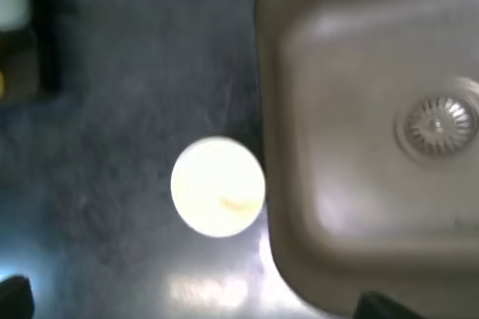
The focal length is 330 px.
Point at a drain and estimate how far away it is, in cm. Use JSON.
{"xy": [441, 123], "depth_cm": 41.3}
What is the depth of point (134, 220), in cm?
38.3
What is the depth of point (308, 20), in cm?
42.5
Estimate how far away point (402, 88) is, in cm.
42.3
